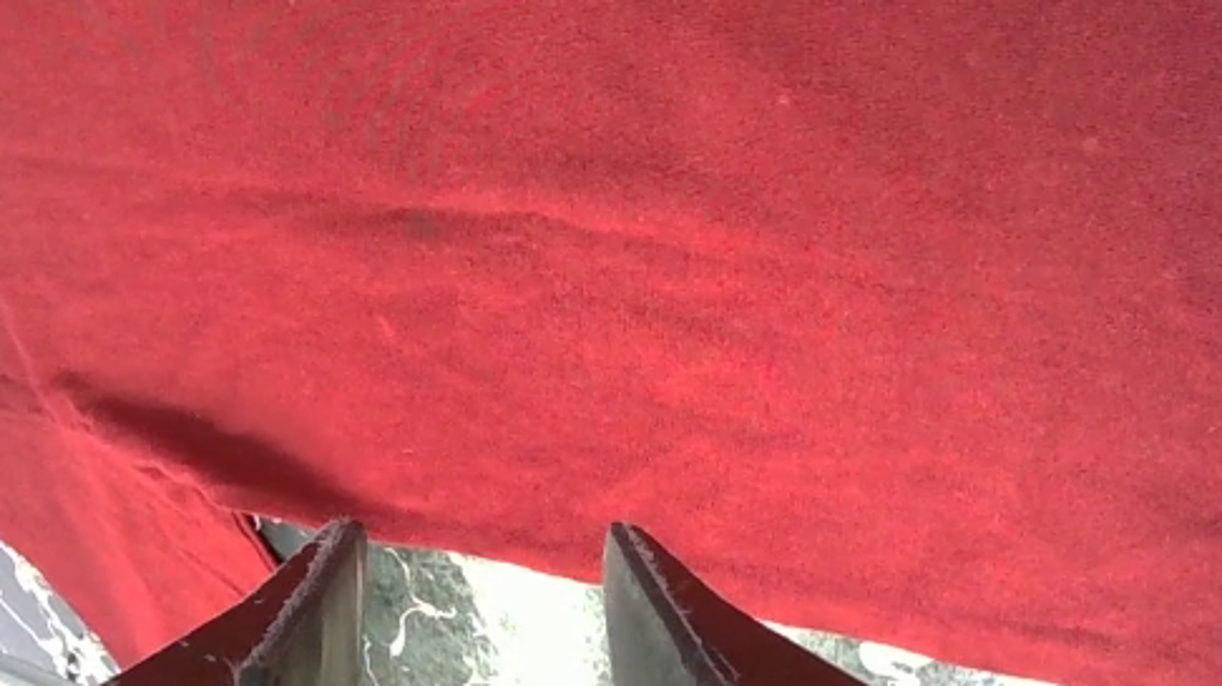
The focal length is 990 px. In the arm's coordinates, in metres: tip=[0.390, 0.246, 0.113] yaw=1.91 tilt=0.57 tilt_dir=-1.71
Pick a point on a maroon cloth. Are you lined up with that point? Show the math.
Maroon cloth: at (775, 182)
Going straight down, the gripper lands at: (704, 275)
Error right in the picture ~ 0.013 m
Error up in the picture ~ 0.024 m
Picture right, in the arm's axes = (cos(yaw), sin(yaw)) = (cos(1.91), sin(1.91)) = (-0.333, 0.943)
Picture up, in the arm's axes = (-sin(yaw), cos(yaw)) = (-0.943, -0.333)
Move = error right * picture right + error up * picture up = 0.013 * (-0.333, 0.943) + 0.024 * (-0.943, -0.333) = (-0.027, 0.004) m
Goal = tip + move = (0.390, 0.246) + (-0.027, 0.004) = (0.363, 0.250) m
Length of the move = sqrt((-0.027)**2 + 0.004**2) = 0.027 m
Lined up (within 0.02 m)? 0.027 >= 0.02, so no
